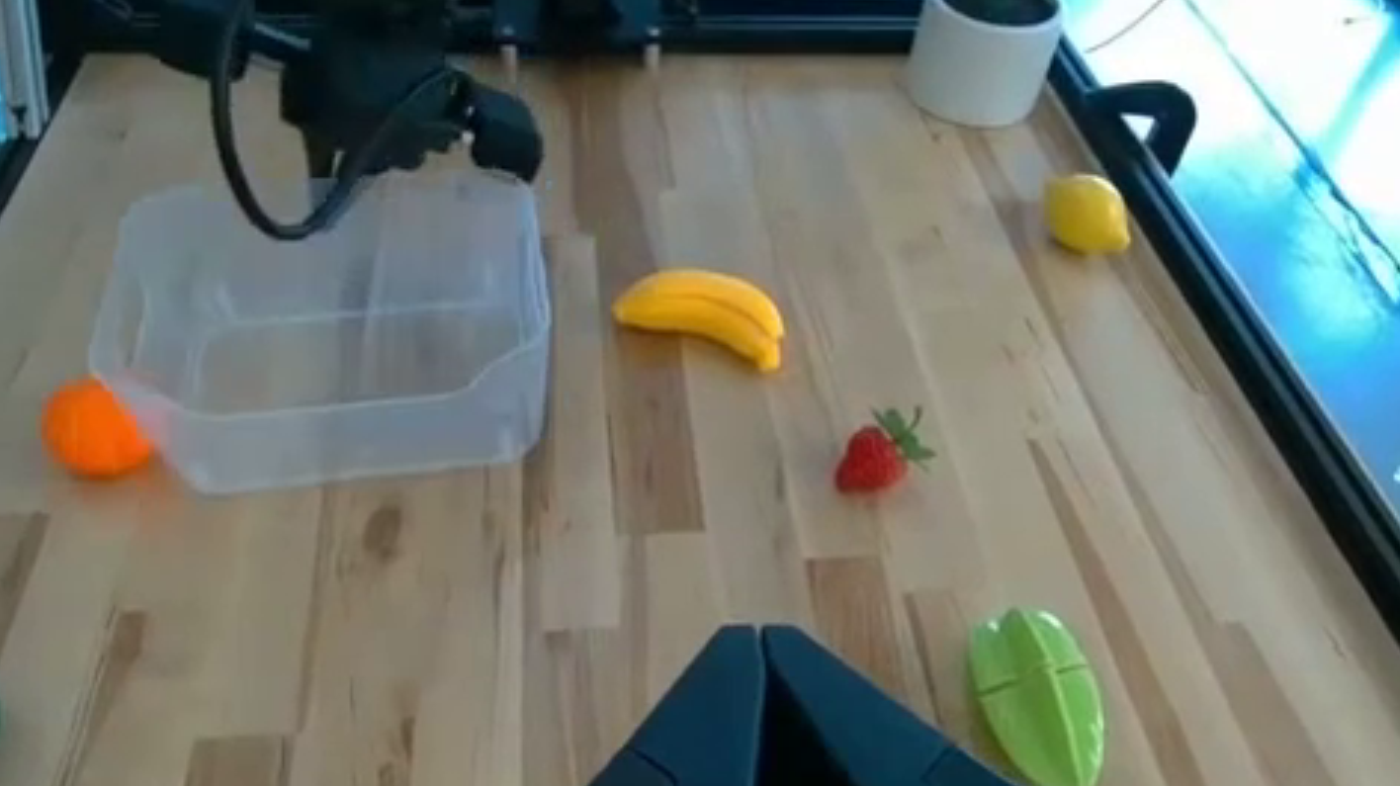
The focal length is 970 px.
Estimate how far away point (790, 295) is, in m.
0.573
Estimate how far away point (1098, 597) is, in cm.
45.9
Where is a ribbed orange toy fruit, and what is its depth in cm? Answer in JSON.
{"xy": [87, 428], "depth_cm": 43.8}
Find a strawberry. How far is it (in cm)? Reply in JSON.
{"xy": [885, 443], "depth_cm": 47.6}
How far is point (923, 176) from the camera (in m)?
0.657
